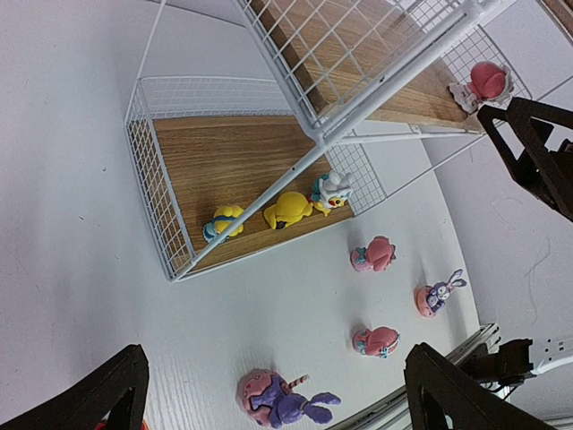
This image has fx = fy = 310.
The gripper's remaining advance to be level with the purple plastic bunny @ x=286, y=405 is 87 mm.
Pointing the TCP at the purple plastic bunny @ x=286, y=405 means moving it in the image down.
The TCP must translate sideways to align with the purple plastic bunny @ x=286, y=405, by 9 mm to the right.
